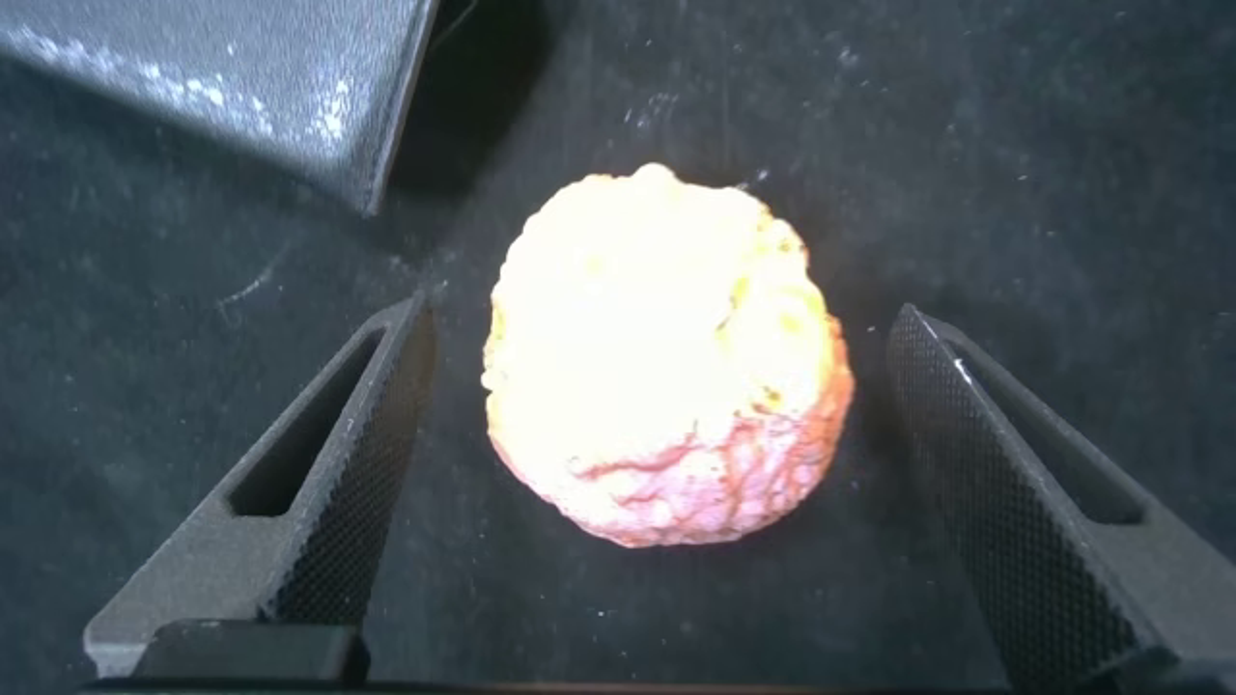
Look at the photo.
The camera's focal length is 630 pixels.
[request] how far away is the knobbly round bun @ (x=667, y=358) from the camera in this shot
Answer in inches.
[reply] 4.1 in
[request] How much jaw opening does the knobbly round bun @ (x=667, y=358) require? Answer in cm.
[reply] 7.1 cm
